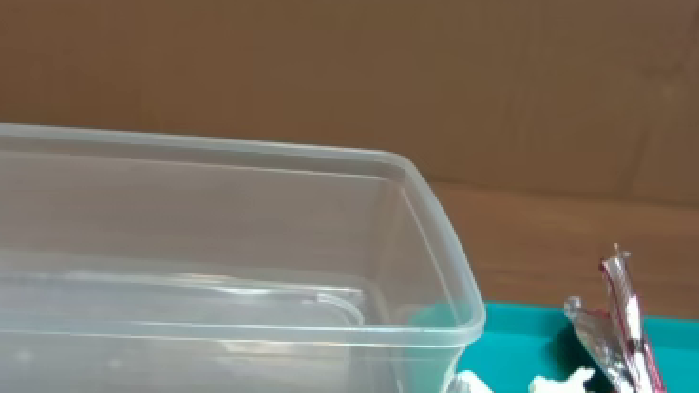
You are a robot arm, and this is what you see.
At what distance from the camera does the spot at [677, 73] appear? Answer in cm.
59.6cm
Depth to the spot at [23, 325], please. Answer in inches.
8.1in
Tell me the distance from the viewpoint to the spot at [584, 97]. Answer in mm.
603mm
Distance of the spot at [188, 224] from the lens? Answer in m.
0.391m
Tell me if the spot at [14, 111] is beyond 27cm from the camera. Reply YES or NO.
YES
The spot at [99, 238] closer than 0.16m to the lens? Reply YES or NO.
NO
